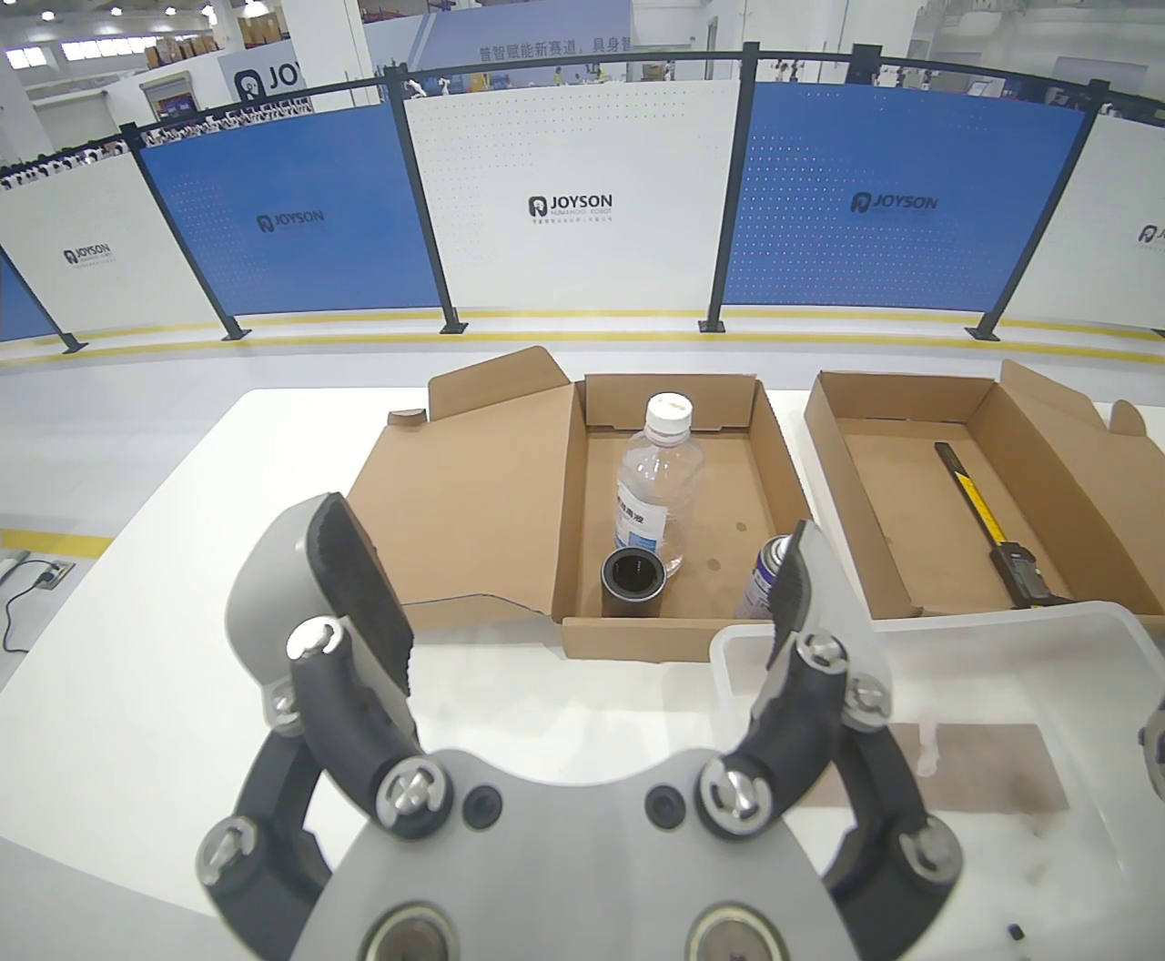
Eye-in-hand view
Q: Claim one says the bottle at (x=661, y=469) is the smaller object; claim two says the white cap at (x=669, y=411) is the smaller object. Which is wrong, claim two or claim one?
A: claim one
Q: If told to leave out the wider object, which of the white cap at (x=669, y=411) or the bottle at (x=661, y=469) would you keep?
A: the white cap
